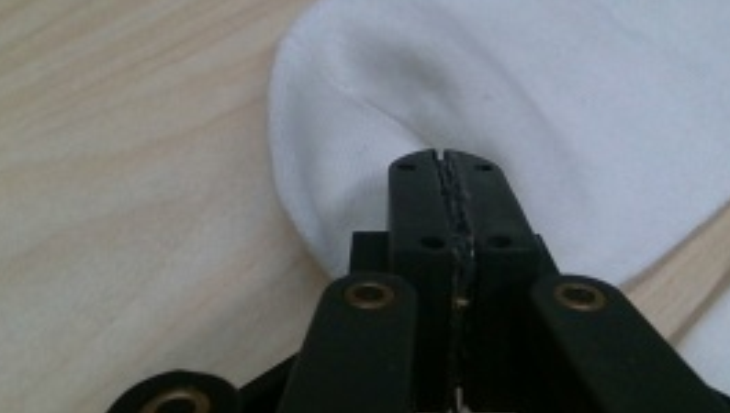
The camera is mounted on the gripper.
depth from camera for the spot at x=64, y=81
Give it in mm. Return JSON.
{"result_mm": 125}
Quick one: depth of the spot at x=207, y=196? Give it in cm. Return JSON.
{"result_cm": 11.7}
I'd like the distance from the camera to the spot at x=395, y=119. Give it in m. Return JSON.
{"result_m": 0.103}
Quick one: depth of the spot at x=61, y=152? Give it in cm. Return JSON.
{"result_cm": 11.9}
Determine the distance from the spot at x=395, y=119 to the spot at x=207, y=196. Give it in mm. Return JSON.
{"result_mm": 40}
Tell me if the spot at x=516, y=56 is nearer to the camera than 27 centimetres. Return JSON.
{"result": true}
